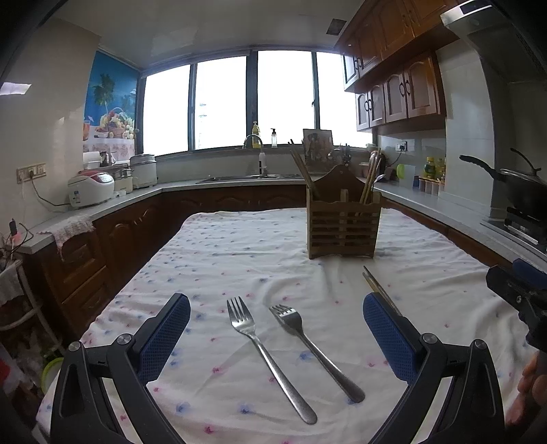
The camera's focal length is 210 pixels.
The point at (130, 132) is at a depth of 1.90 m.
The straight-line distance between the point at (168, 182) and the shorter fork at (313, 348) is 2.26 m.
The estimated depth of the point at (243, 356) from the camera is 0.20 m.
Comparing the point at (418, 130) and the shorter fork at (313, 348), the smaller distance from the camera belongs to the shorter fork at (313, 348).
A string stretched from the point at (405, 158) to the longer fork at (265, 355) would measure 2.07 m.
